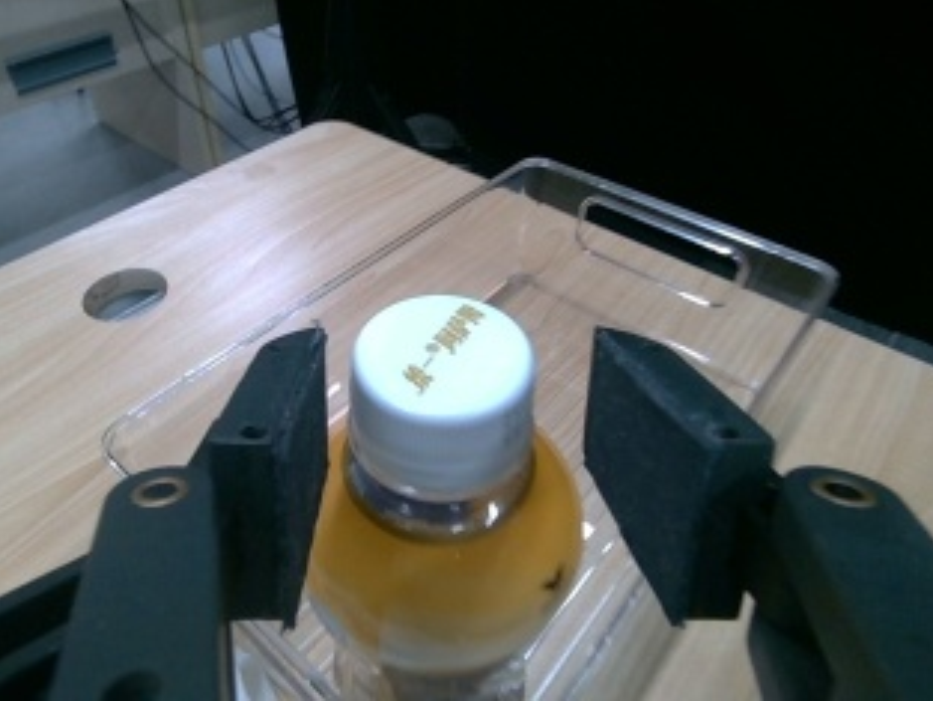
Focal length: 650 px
The distance separating the bottle seen at 448,535 and the white cap seen at 439,425 is roughly 2 centimeters.
Judging by eye, the bottle is 9 centimeters from the camera.
